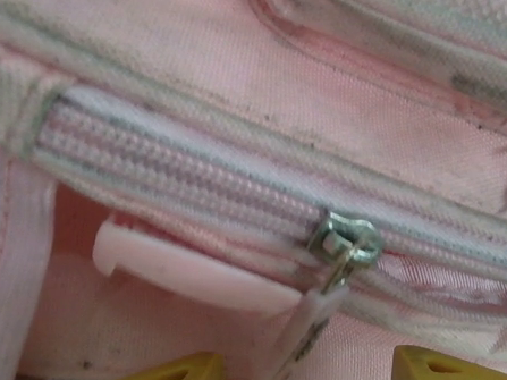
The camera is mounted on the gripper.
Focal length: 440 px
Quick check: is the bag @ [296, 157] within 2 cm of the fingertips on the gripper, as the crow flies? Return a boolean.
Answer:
false
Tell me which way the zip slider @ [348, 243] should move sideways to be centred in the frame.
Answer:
left
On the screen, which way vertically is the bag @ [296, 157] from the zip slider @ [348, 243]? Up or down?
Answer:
up
